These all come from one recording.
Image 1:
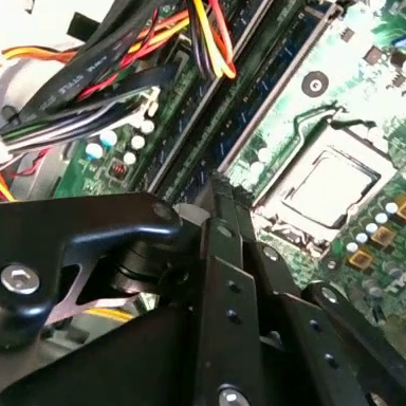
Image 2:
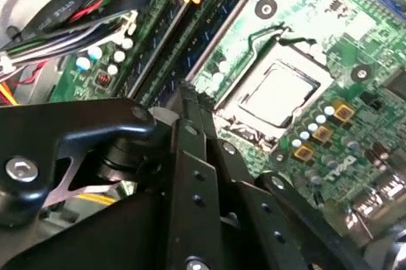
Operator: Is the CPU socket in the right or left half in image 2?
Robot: Right
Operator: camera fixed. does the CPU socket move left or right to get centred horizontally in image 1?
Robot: Left
